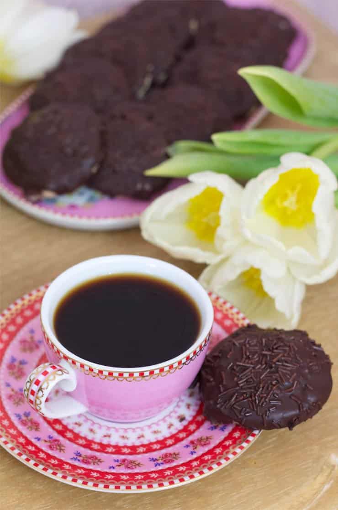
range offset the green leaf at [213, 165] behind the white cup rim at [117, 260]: 10.2 cm
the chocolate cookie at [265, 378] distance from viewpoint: 52.0 cm
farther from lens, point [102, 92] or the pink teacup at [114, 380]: point [102, 92]
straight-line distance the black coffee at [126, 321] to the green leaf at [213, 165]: 16.5 cm
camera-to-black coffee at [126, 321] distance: 53.2 cm
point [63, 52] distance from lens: 81.1 cm
